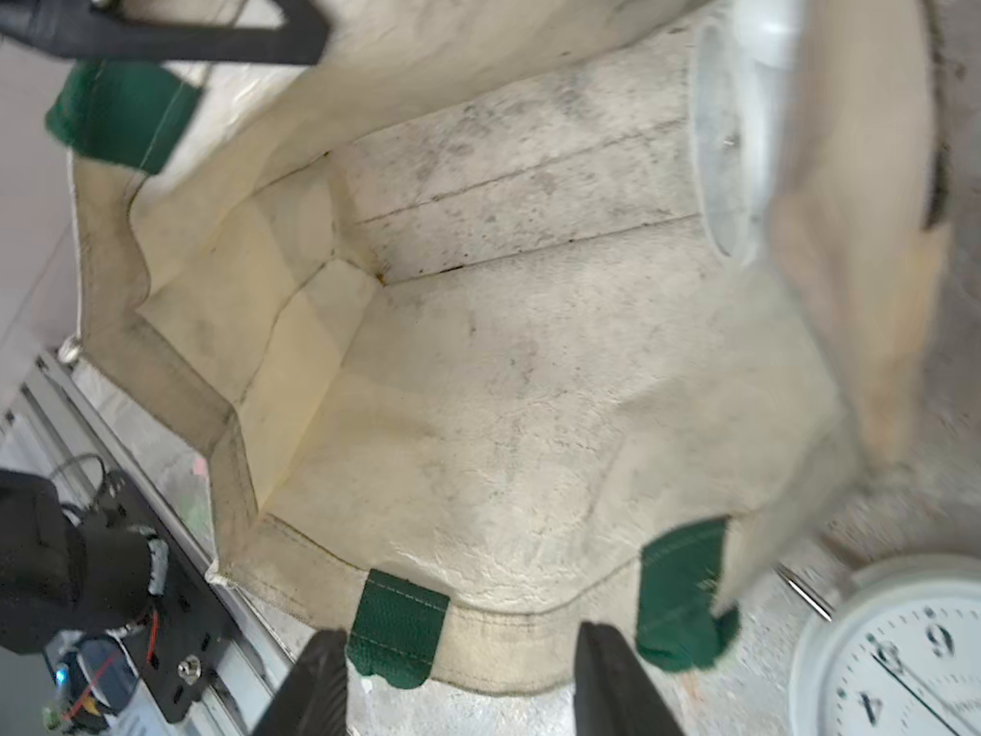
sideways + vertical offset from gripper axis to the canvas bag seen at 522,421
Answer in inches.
1.1 inches to the right and 5.5 inches down
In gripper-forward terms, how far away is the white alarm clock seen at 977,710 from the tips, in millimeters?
69 millimeters
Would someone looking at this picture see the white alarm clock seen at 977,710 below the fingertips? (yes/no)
Yes
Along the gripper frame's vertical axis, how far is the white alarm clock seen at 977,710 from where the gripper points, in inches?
4.9 inches down
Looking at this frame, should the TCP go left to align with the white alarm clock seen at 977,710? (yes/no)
No
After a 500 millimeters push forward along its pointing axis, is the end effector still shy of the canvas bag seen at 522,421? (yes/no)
No
